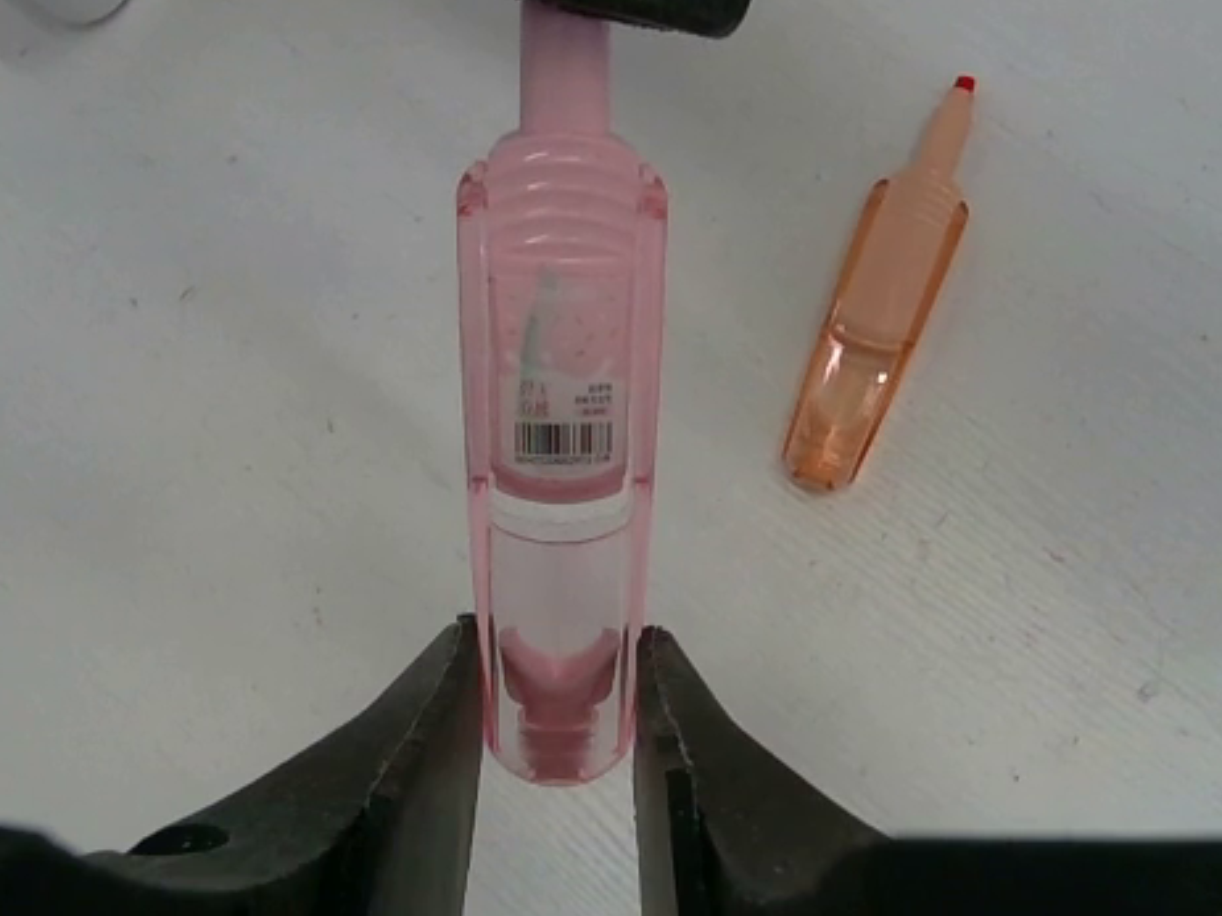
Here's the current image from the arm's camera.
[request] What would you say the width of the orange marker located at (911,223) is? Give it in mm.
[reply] About 25 mm across.
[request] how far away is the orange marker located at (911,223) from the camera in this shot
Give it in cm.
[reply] 26.9 cm or so.
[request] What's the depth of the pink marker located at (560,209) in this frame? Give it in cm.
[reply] Looks like 12.5 cm.
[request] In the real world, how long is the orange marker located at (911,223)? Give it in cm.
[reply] Roughly 11.8 cm.
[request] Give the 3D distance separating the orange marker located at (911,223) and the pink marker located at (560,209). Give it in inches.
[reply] That's roughly 6.8 in.
